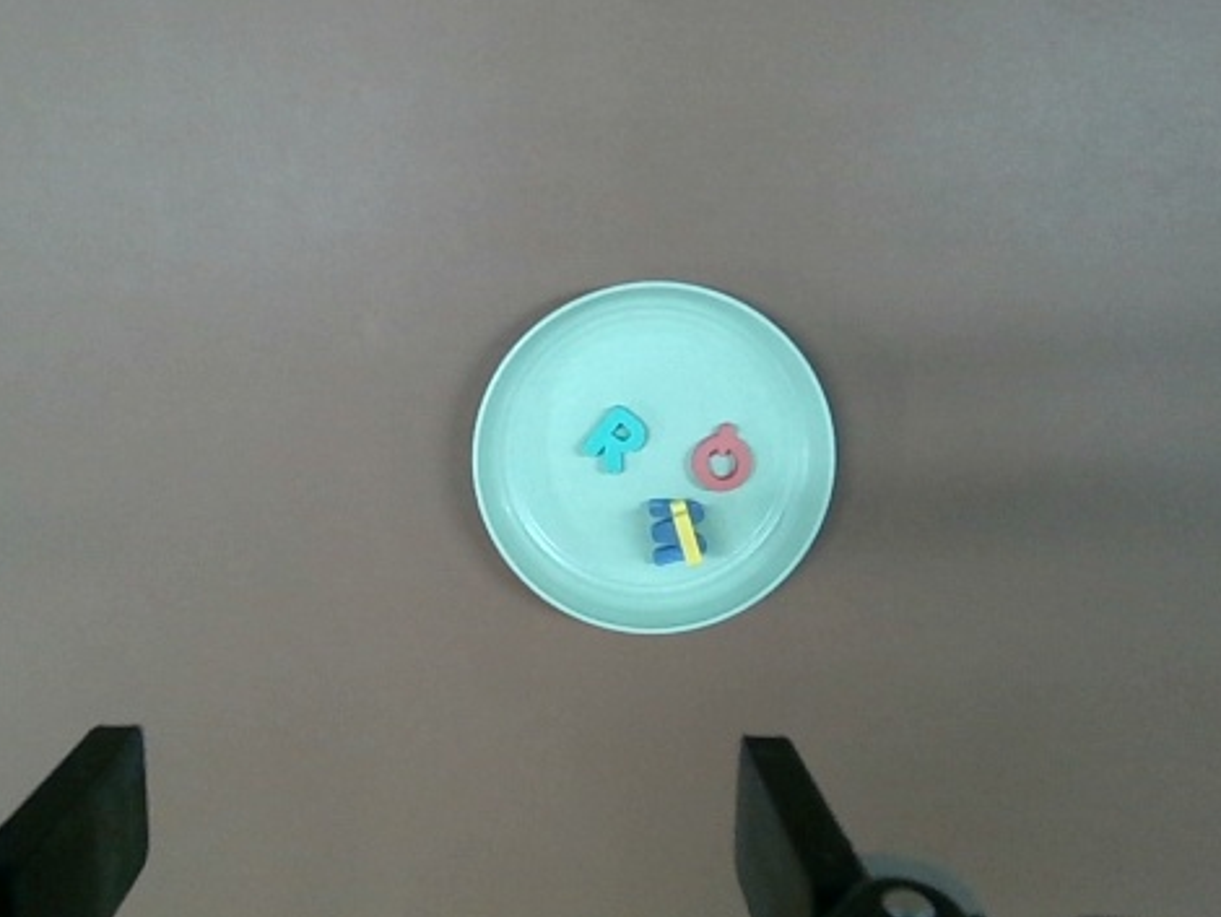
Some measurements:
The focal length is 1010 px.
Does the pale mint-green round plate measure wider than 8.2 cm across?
Yes
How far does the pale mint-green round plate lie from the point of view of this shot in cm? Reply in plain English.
The distance between the lens and the pale mint-green round plate is 56.7 cm.
